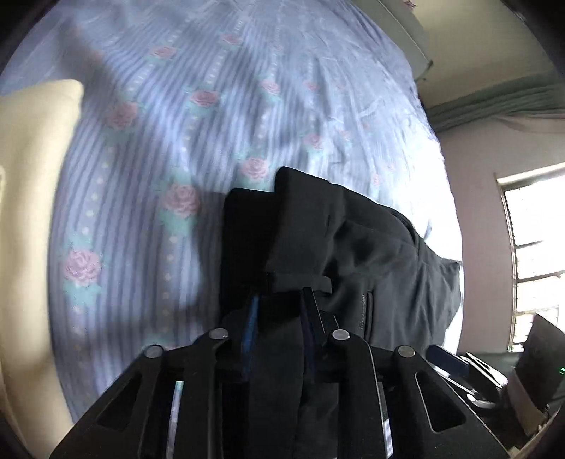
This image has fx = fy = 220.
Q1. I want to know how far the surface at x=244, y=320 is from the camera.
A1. 84 millimeters

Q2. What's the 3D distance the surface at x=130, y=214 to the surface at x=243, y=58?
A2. 164 millimeters

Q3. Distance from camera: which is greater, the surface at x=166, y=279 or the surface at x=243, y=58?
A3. the surface at x=243, y=58

